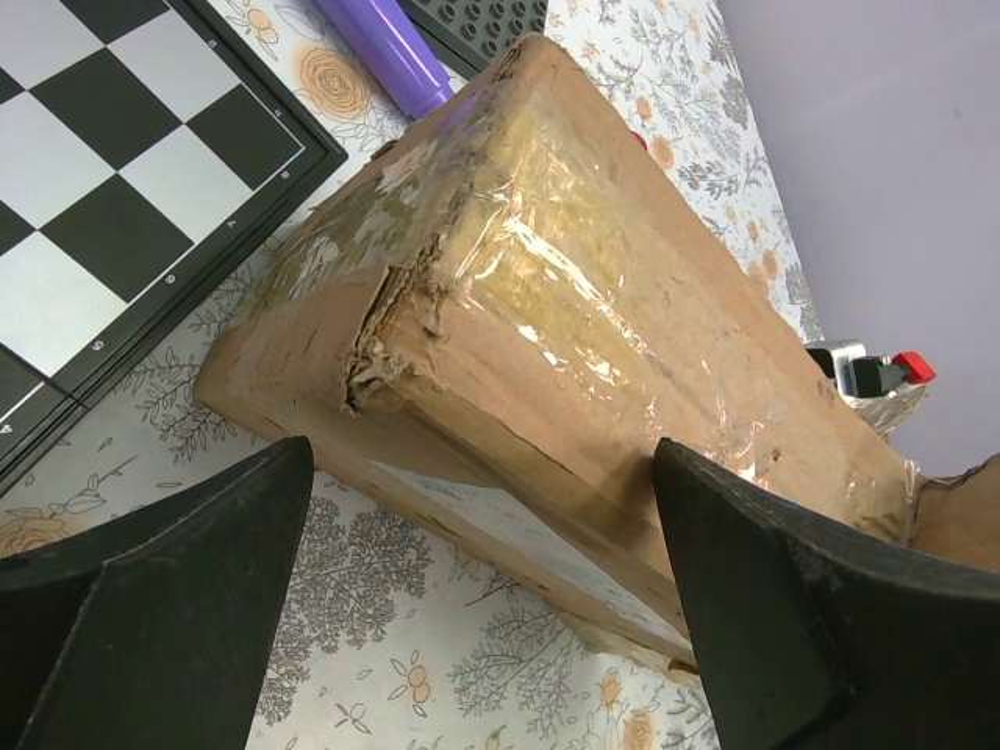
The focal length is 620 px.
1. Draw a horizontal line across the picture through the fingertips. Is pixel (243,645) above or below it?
In the picture, pixel (243,645) is below the fingertips.
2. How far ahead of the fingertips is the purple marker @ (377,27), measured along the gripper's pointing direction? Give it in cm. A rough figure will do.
Approx. 25 centimeters.
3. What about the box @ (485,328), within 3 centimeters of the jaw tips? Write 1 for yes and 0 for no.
0
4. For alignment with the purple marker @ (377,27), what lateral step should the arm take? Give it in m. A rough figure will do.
It comes to 0.06 meters to the left.
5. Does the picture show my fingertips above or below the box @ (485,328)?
In the picture, the fingertips are below the box @ (485,328).
